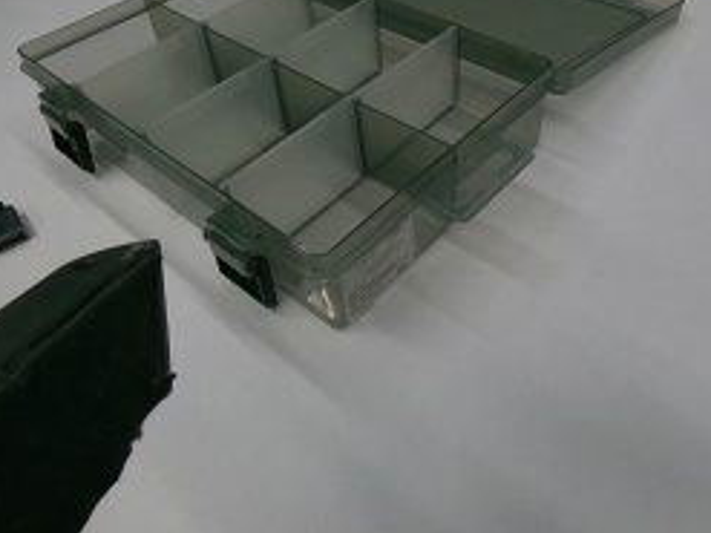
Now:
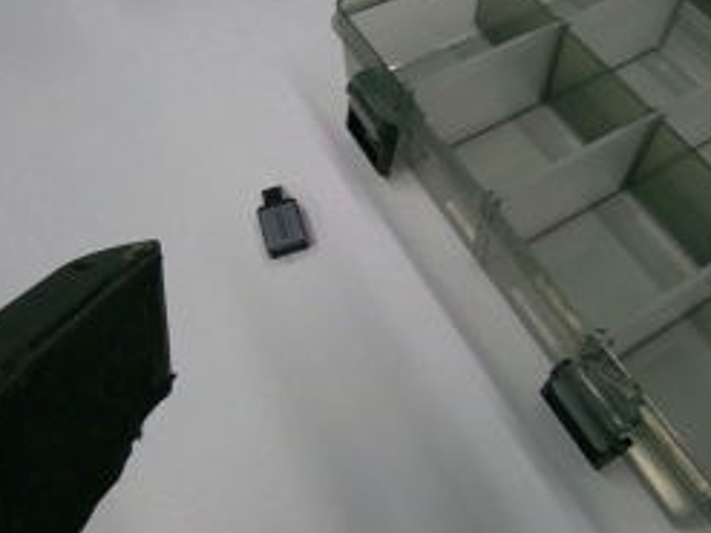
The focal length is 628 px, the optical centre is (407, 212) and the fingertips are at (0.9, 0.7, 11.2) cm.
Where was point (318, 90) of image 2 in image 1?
[34, 134]
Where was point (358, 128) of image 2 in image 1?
[60, 142]
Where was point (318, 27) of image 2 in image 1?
[24, 87]
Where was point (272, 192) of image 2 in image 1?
out of view
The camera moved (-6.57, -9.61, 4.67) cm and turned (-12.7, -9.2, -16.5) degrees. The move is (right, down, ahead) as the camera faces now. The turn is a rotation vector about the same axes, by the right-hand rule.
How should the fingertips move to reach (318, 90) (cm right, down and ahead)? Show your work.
Match in image 1: (34, 134)
Lens distortion: small
Corrected for the turn = (34, 134) rotated by (12.7, 9.2, 16.5) degrees = (194, -91)
Parallax in y = -91 − 90 = -181 px
Pixels from centre = -91 − 212 = -303 px
Depth = (focal length × move down − pixels from centre × move ahead) / parallax = (628 × (-9.61) − (-303) × 4.67) / (-181) = (-6035.08 − (-1415.01)) / (-181) = -4620.07 / (-181) = 25.5 cm
Right of the camera = (x − centre x) × depth / focal length = (318 − 407) × 25.5 / 628 = -3.6 cm
Down from the camera = (y − centre y) × depth / focal length = (90 − 212) × 25.5 / 628 = -5.0 cm
Offset = (right, down, depth) − fingertips = (-3.6, -5.0, 25.5) − (0.9, 0.7, 11.2) = (-4.5, -5.7, 14.3) cm
Between the fingers? no
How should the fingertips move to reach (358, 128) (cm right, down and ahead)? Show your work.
Match in image 1: (60, 142)
Lens distortion: small
Corrected for the turn = (60, 142) rotated by (12.7, 9.2, 16.5) degrees = (216, -77)
Parallax in y = -77 − 128 = -205 px
Pixels from centre = -77 − 212 = -289 px
Depth = (focal length × move down − pixels from centre × move ahead) / parallax = (628 × (-9.61) − (-289) × 4.67) / (-205) = (-6035.08 − (-1349.63)) / (-205) = -4685.45 / (-205) = 22.9 cm
Right of the camera = (x − centre x) × depth / focal length = (358 − 407) × 22.9 / 628 = -1.8 cm
Down from the camera = (y − centre y) × depth / focal length = (128 − 212) × 22.9 / 628 = -3.1 cm
Offset = (right, down, depth) − fingertips = (-1.8, -3.1, 22.9) − (0.9, 0.7, 11.2) = (-2.7, -3.8, 11.7) cm
Between the fingers? no
